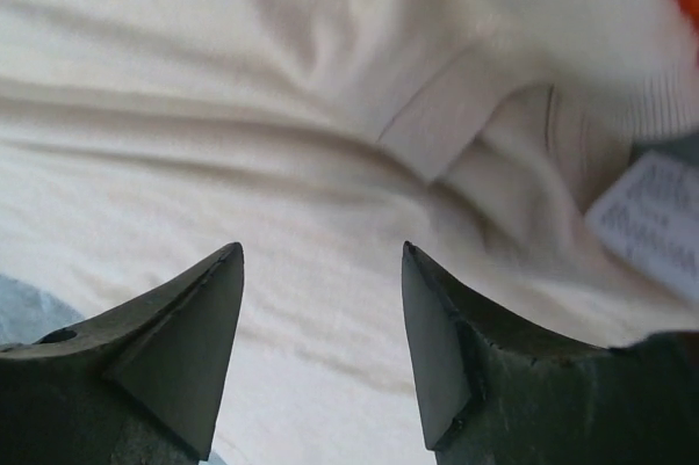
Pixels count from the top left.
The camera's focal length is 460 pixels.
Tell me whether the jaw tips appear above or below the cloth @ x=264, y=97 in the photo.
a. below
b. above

a

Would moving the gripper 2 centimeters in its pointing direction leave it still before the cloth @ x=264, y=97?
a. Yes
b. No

a

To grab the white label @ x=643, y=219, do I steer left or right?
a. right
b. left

a

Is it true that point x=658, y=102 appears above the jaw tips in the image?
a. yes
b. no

a

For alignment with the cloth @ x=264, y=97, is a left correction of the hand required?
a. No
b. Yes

b

